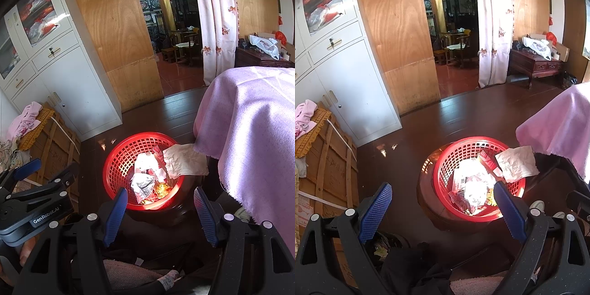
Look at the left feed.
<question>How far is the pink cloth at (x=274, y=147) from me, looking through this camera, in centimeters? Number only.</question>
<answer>9.1</answer>
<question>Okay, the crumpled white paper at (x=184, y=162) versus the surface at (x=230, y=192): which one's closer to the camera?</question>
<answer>surface at (x=230, y=192)</answer>
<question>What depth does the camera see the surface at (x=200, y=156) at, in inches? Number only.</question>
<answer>12.0</answer>
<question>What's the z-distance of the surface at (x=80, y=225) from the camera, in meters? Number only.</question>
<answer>0.066</answer>
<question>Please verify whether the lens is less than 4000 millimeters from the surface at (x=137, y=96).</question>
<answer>Yes.</answer>
